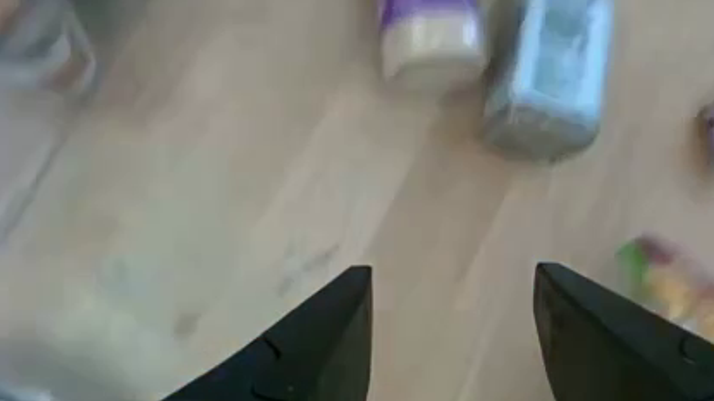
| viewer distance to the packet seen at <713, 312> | 0.22 m |
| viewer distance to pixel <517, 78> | 0.23 m |
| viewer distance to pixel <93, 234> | 0.23 m |
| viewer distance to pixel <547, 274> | 0.10 m |
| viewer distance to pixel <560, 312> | 0.09 m |
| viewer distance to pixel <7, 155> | 0.24 m |
